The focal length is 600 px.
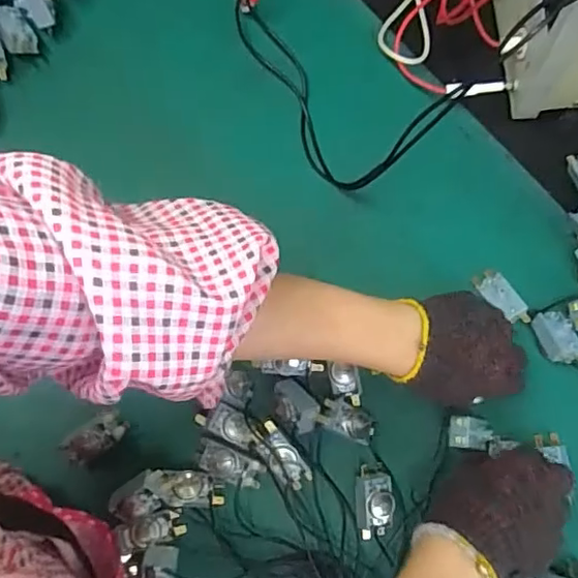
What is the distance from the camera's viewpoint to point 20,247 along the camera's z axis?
10.32 inches

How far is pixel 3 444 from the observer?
566mm

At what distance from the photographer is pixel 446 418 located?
0.530 m

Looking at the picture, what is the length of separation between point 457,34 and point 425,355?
383mm

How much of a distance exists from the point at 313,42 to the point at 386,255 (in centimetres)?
24.5

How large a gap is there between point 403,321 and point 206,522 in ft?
0.880

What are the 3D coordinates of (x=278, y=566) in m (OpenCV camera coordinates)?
(-0.009, 0.246, 0.507)

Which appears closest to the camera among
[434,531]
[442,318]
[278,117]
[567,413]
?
[434,531]

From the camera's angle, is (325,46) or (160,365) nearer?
(160,365)

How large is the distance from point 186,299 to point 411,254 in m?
0.379

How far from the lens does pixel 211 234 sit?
0.335m

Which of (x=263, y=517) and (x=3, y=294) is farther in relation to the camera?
(x=263, y=517)

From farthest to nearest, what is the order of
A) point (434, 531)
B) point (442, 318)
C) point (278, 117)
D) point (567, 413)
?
point (278, 117) > point (567, 413) > point (442, 318) > point (434, 531)

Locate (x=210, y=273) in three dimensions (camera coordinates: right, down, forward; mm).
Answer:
(-39, -7, 310)

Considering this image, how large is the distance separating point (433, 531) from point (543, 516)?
93 millimetres

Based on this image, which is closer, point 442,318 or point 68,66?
point 442,318

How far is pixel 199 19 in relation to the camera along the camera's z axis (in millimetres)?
685

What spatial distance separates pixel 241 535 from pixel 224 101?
0.439 m

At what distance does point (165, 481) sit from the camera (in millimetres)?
498

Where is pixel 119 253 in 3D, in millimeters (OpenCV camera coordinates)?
(-77, -15, 281)

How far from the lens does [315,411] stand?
516 mm

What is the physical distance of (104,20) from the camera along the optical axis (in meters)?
0.685

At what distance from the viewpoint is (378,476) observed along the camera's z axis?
20.16 inches
